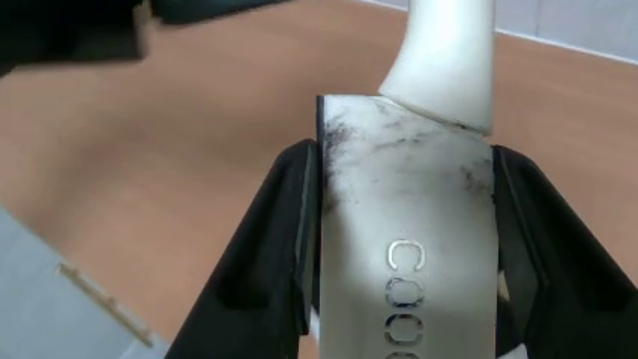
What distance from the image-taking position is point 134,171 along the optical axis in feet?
2.273

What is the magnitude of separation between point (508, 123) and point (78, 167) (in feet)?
1.947

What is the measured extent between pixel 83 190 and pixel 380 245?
66.3 cm

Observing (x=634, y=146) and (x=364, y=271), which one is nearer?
(x=364, y=271)

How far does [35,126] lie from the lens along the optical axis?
0.834 m

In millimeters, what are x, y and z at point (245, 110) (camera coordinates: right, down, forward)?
(-105, -101, 731)

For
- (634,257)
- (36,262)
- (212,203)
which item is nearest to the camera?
(634,257)

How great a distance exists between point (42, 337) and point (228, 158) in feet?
2.585

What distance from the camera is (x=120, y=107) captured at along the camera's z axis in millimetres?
815

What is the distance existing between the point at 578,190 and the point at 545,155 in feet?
0.197

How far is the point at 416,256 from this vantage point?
4.64 inches

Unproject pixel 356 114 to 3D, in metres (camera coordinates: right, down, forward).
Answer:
(0.010, -0.016, 0.122)

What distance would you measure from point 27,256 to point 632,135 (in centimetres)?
111.3

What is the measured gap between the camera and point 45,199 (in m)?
0.700

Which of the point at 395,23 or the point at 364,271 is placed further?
the point at 395,23

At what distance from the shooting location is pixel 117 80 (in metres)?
0.874

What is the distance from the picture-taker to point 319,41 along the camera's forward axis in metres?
0.817

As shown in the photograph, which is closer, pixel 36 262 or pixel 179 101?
pixel 179 101

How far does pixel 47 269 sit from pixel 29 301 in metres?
0.072

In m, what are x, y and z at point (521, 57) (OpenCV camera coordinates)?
(0.290, -0.174, 0.672)

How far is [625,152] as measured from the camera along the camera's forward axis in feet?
1.697

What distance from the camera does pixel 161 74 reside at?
85.7cm

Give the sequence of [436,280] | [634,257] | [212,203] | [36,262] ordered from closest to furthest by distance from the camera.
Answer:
[436,280], [634,257], [212,203], [36,262]
